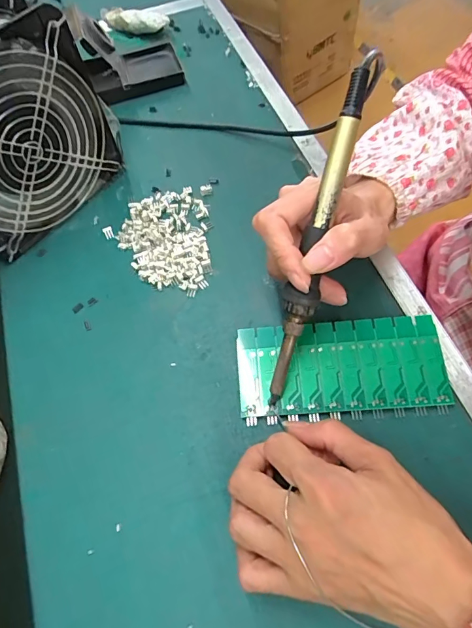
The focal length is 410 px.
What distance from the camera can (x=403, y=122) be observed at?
0.351 m

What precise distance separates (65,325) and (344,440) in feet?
0.753

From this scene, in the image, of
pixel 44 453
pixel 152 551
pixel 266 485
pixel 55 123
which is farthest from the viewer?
pixel 55 123

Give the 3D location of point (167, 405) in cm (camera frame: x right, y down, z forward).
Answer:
(-4.9, 6.5, 29.5)

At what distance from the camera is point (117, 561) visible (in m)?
0.250

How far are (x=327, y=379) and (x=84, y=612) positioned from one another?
201mm

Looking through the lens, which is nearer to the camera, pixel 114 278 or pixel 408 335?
pixel 408 335

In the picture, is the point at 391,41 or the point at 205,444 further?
the point at 391,41

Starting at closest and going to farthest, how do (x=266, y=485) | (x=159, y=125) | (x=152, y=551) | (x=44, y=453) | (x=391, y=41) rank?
1. (x=266, y=485)
2. (x=152, y=551)
3. (x=44, y=453)
4. (x=159, y=125)
5. (x=391, y=41)

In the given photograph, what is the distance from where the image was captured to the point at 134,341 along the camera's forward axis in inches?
12.65

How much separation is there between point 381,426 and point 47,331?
0.849ft

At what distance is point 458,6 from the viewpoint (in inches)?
74.67

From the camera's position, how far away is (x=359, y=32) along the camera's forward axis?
185.5 centimetres

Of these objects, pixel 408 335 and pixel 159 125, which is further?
pixel 159 125

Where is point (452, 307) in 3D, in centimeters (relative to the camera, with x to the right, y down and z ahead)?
(21.5, -0.7, 41.1)

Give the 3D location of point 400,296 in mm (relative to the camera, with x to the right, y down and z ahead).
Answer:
(125, -14, 315)

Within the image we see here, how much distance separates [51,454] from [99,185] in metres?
0.250

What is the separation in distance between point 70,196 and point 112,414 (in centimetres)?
20.5

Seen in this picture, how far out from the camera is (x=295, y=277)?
0.784ft

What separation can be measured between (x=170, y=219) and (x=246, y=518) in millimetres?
252

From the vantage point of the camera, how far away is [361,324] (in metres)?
0.295

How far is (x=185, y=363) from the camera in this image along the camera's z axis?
12.10 inches

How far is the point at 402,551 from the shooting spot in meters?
0.189
